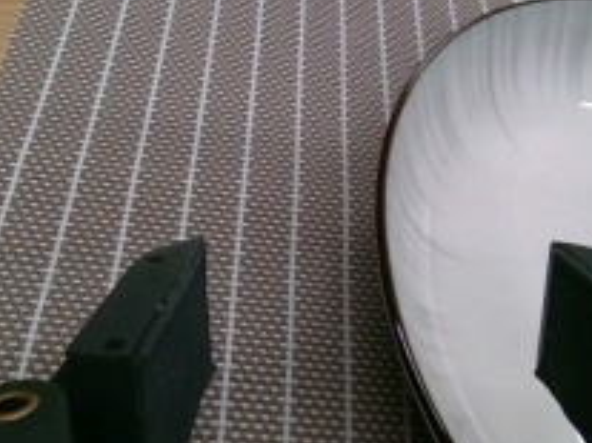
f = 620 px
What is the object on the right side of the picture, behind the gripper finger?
A white dish with a dark rim

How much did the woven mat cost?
I can't tell what the mat cost from a photo.

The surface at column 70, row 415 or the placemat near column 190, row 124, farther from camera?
the placemat near column 190, row 124

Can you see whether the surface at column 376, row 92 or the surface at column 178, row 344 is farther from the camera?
the surface at column 376, row 92

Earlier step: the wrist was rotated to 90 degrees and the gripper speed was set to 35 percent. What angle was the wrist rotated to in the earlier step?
The wrist was rotated to 90 degrees.

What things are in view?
A white dish with a dark rim, a striped placemat and black gripper fingers

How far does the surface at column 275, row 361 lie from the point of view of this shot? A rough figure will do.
0.13 m

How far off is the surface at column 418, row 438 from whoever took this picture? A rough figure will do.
0.13 m

